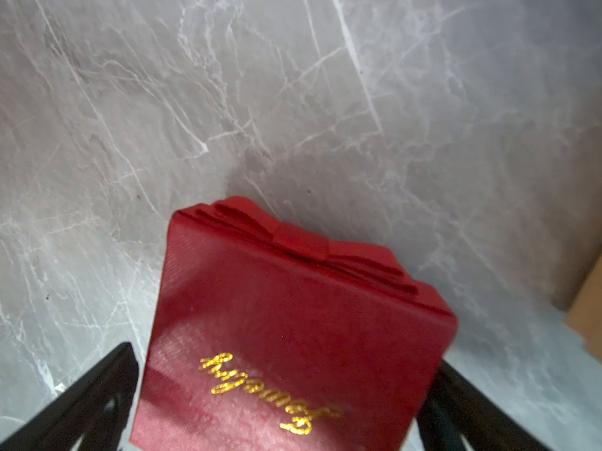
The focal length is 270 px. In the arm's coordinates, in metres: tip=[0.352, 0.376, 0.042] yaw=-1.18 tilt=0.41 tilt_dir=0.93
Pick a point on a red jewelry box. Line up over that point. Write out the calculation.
Red jewelry box: pixel (299, 343)
Where the gripper would land: (272, 357)
Gap right in the picture ≈ 0.011 m
Gap up in the picture ≈ 0.015 m
Picture right, in the arm's axes = (cos(yaw), sin(yaw)) = (cos(-1.18), sin(-1.18)) = (0.381, -0.925)
Picture up, in the arm's axes = (-sin(yaw), cos(yaw)) = (0.925, 0.381)
Move = gap right * picture right + gap up * picture up = 0.011 * (0.381, -0.925) + 0.015 * (0.925, 0.381) = (0.018, -0.004) m
Target = tip + move = (0.352, 0.376) + (0.018, -0.004) = (0.370, 0.372) m
Distance to move = sqrt(0.018^2 + (-0.004)^2) = 0.018 m
Lined up to begin with (within 0.02 m)? 0.018 < 0.02, so yes
